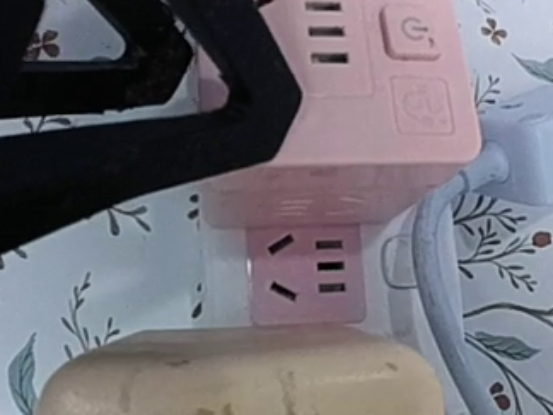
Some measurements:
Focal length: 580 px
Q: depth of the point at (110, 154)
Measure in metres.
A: 0.077 metres from the camera.
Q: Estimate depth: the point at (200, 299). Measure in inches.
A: About 7.4 inches.
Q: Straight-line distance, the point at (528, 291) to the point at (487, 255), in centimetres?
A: 2.3 centimetres
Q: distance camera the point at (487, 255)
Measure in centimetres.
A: Roughly 20.9 centimetres from the viewpoint.
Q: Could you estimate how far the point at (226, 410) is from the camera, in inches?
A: It's roughly 2.8 inches from the lens.
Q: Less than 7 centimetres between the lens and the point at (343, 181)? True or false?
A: false
